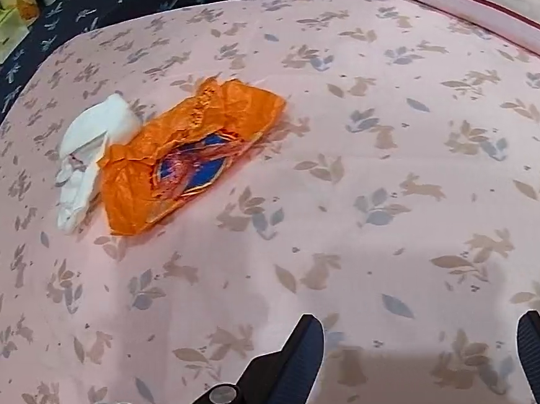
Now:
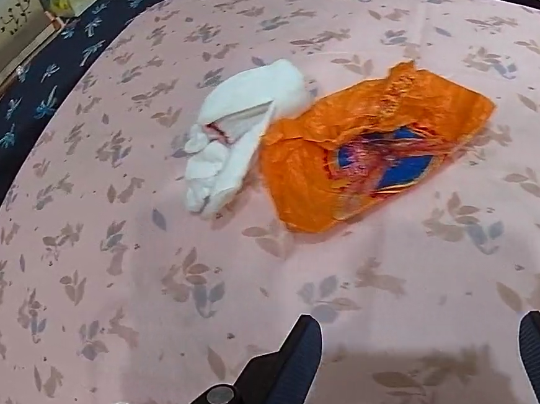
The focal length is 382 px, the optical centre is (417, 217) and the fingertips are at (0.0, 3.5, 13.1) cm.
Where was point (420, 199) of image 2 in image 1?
[218, 197]
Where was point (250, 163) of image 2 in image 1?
[97, 185]
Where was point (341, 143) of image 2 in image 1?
[157, 157]
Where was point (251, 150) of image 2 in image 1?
[95, 174]
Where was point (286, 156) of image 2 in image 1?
[114, 175]
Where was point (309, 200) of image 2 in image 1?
[132, 209]
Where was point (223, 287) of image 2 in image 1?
[82, 288]
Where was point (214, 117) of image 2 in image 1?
[69, 151]
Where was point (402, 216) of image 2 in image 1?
[202, 213]
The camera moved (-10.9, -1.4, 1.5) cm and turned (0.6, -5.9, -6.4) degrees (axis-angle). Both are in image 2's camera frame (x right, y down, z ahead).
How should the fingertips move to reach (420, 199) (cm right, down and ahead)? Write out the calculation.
Same point in image 1: (218, 197)
Lens distortion: too large to triangulate
Depth ≈ 23.0 cm
Right of the camera = (x - centre x) * depth / focal length = (420 - 417) * 23.0 / 382 = 0.2 cm
Down from the camera = (y - centre y) * depth / focal length = (199 - 217) * 23.0 / 382 = -1.1 cm
Offset = (right, down, depth) - fingertips = (0.2, -1.1, 23.0) - (0.0, 3.5, 13.1) = (0.2, -4.6, 9.9) cm
Between the fingers? no
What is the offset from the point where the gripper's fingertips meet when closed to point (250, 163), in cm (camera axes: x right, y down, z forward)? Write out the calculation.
Same point in image 1: (97, 185)
Lens distortion: too large to triangulate
Depth ≈ 21.3 cm
Right of the camera ≈ -10.1 cm
Down from the camera ≈ -3.3 cm
Offset = (right, down, depth) - fingertips = (-10.1, -3.3, 21.3) - (0.0, 3.5, 13.1) = (-10.1, -6.8, 8.2) cm
Between the fingers? no
